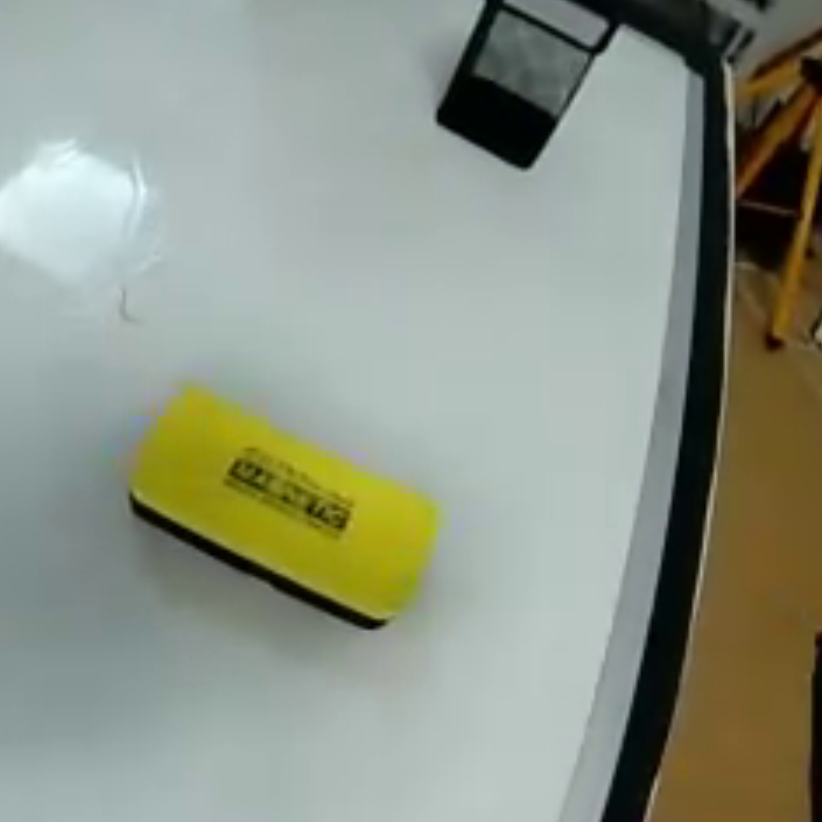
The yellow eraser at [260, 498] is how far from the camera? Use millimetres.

252

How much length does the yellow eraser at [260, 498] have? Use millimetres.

109

